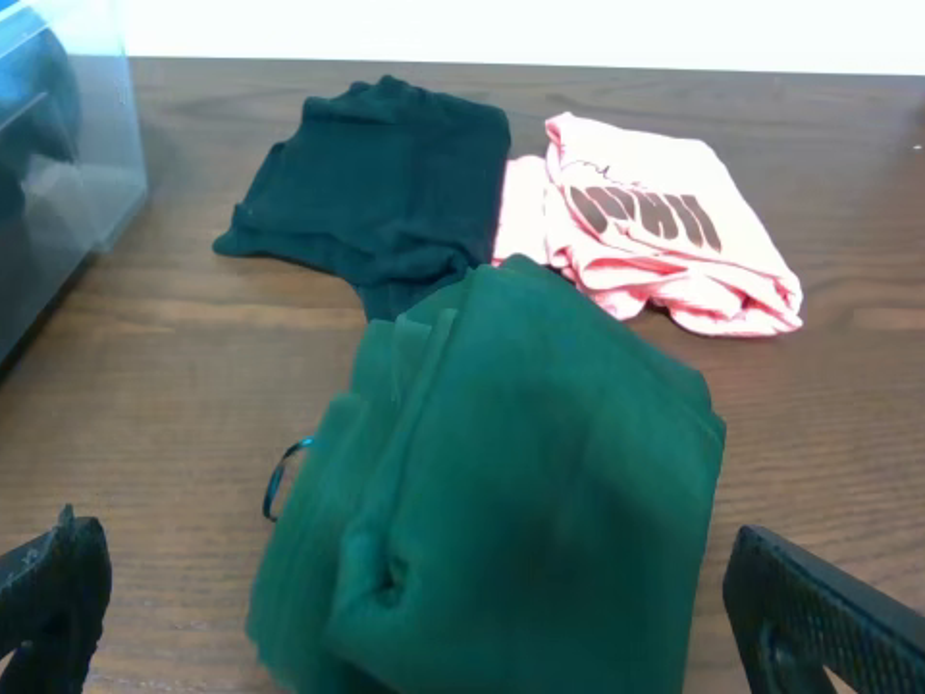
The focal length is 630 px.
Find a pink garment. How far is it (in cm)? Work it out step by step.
Position in the image: (625, 213)
Endpoints: (503, 197), (780, 256)
Apparent size = √((780 − 503)² + (256 − 197)²) = 283 px
Physical size ≈ 15.7 cm
Depth = focal length × physical size ÷ apparent size = 630 × 15.7 ÷ 283 = 35.0 cm
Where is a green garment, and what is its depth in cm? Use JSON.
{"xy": [480, 567], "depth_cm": 16.9}
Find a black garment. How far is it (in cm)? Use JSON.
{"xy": [369, 205], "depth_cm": 36.4}
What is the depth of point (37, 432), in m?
0.27
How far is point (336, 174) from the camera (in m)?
0.38
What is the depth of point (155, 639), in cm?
21.2
